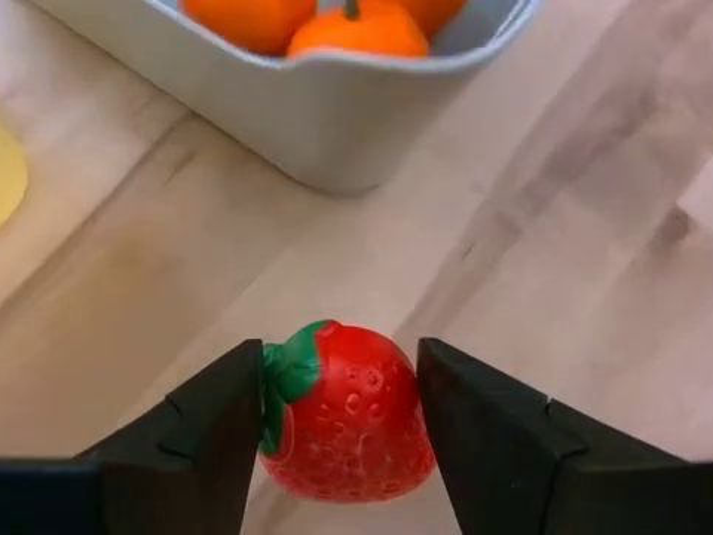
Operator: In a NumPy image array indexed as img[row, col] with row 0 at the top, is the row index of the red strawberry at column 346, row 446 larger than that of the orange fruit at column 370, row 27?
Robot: yes
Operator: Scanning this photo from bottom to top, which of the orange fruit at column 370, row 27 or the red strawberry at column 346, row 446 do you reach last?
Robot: the orange fruit
